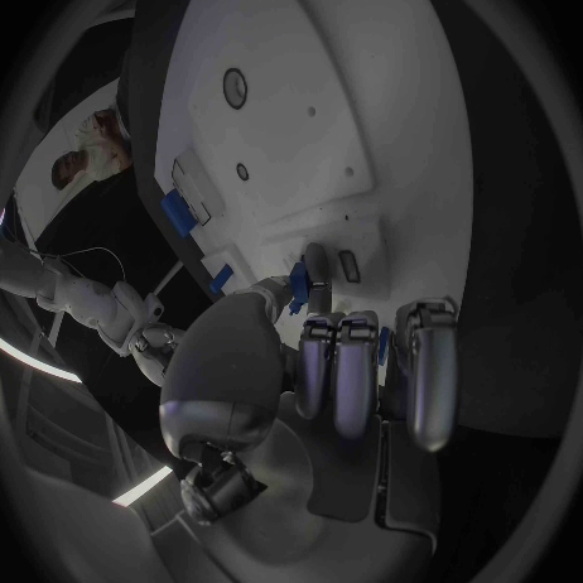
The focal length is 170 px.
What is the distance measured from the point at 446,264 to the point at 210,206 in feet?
0.675

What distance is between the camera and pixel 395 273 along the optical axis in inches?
4.00

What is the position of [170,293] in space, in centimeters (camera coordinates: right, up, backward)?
(-125.0, -0.8, -153.6)

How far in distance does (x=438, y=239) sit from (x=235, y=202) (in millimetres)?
171

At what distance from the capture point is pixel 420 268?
8.7 centimetres

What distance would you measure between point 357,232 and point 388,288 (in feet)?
0.126

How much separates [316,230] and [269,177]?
0.142 ft

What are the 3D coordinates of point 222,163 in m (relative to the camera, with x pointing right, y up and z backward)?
(-0.057, 0.086, -0.123)

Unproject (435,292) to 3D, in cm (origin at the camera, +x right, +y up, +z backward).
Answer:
(9.2, 0.0, -8.7)

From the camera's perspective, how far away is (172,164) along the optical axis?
0.188m

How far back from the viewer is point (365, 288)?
0.385 ft

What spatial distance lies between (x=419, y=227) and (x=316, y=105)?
72mm

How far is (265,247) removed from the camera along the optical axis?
165mm

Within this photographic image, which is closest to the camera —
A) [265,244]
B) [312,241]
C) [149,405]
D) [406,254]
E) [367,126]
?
[367,126]

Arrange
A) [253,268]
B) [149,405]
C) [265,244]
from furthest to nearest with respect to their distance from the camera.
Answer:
[149,405] > [253,268] > [265,244]

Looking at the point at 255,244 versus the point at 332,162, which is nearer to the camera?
the point at 332,162

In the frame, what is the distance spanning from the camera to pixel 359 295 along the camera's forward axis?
127 mm

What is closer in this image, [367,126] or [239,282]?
[367,126]

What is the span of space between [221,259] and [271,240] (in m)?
0.126

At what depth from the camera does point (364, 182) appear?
0.242 feet

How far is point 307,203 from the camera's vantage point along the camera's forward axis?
10.4 centimetres

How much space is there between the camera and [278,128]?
80 mm

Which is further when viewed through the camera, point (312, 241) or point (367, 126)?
point (312, 241)
